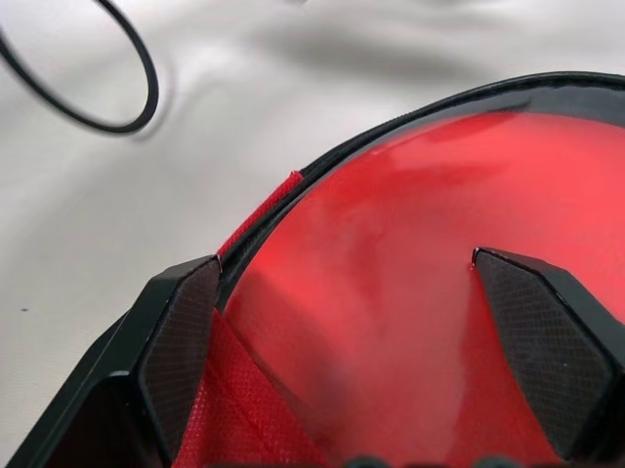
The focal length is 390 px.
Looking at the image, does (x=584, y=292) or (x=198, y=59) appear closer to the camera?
(x=584, y=292)

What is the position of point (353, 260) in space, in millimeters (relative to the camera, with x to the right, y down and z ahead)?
(13, 8, 111)

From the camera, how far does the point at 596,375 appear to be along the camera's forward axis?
60 millimetres

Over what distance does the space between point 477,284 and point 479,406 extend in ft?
0.100

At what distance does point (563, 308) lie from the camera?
6.8 centimetres

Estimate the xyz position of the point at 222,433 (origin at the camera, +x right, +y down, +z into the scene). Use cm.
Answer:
(-1.8, 4.4, 8.4)

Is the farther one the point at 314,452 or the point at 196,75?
the point at 196,75

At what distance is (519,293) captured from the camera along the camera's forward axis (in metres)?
0.082

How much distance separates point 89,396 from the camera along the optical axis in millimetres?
55

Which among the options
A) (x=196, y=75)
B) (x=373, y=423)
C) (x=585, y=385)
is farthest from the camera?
(x=196, y=75)

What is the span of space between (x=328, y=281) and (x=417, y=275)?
2.5 cm

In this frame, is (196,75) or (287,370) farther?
(196,75)

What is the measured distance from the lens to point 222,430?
0.276ft

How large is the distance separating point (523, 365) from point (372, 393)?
35mm

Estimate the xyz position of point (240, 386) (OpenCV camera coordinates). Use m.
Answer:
(-0.015, 0.036, 0.089)

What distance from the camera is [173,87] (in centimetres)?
20.6

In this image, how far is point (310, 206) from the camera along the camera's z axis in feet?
0.398

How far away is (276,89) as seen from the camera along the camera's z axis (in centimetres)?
19.6

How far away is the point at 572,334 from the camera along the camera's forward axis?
0.066 metres

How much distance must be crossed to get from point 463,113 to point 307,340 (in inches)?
3.85

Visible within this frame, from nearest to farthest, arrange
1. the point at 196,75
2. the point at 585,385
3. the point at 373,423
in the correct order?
the point at 585,385, the point at 373,423, the point at 196,75

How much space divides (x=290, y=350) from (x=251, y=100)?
137mm

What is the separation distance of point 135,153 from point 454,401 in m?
0.167
